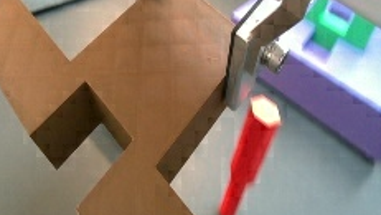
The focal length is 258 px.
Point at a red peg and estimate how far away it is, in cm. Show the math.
Position in the image: (248, 157)
Edge pixels: (233, 155), (261, 164)
Span in the image = √((261 - 233)² + (164 - 155)²) = 29 px
Actual span ≈ 2.2 cm
Depth = focal length × actual span / span in the image = 258 × 2.2 / 29 = 19.6 cm
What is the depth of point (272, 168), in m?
0.291
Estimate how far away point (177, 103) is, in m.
0.121
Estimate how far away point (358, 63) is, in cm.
35.0
